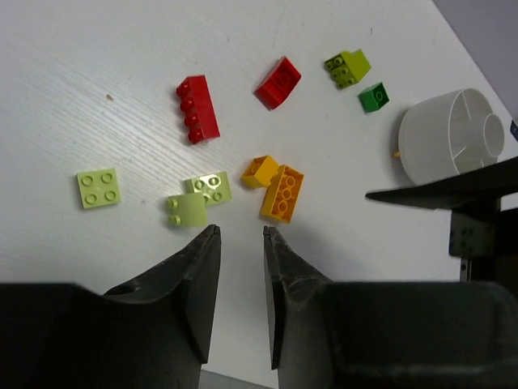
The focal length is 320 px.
Query: left or right of the gripper, the round white plastic divided dish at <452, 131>? Answer in JSON.
Result: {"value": "right"}
Query: Which side would I find the lime-green studded plastic brick at <99, 190> on relative to my fingers, left or right? Answer in JSON.
Result: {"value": "left"}
Query: What distance separates the round white plastic divided dish from the camera? (Unit: centimetres) Answer in JSON.
Result: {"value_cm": 46.4}
